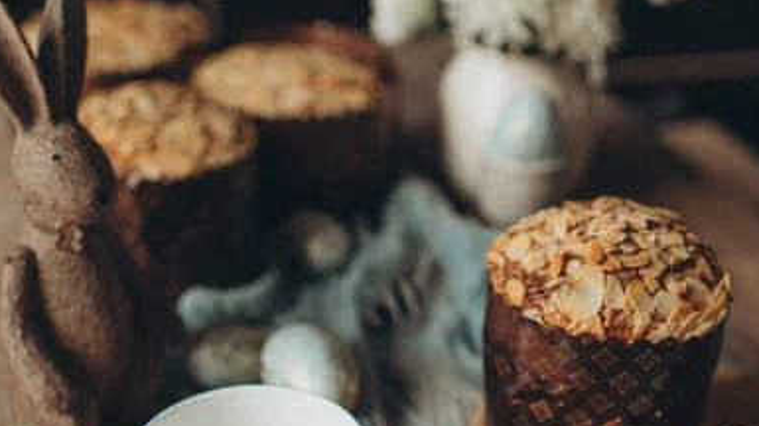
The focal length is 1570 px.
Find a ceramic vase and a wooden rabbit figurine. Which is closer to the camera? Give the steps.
Ceramic vase: at (513, 131), depth ≈ 80.2 cm
Wooden rabbit figurine: at (64, 235), depth ≈ 62.1 cm
Comparison: 62.1 < 80.2
Closer: wooden rabbit figurine
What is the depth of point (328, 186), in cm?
83.2
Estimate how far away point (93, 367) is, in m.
0.637
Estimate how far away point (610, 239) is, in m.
0.614
